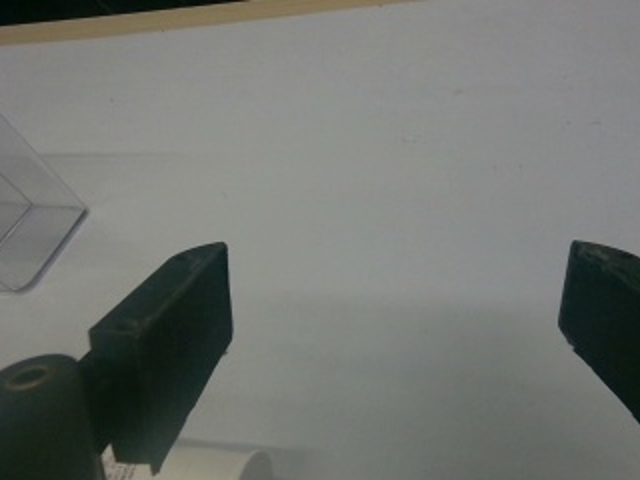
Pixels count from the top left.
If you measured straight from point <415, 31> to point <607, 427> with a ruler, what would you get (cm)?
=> 27.2 centimeters
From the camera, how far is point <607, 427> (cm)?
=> 12.8 centimeters
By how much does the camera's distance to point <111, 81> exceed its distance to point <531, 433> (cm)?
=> 22.6 centimeters
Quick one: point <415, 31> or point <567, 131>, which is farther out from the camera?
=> point <415, 31>
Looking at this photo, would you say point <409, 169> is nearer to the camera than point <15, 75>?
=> yes
